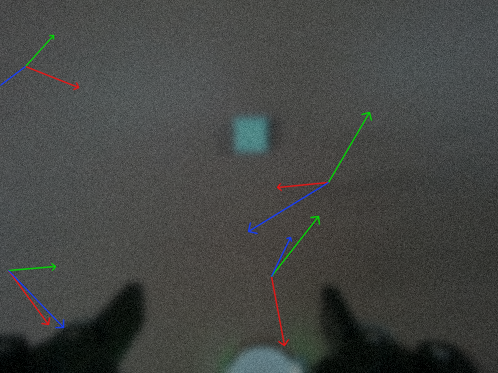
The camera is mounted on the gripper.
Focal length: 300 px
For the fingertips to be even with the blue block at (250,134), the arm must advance 38.3 centimeters.
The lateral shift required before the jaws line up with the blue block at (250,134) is 0.9 centimeters to the right.
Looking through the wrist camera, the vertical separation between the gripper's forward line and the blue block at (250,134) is 12.7 centimeters up.
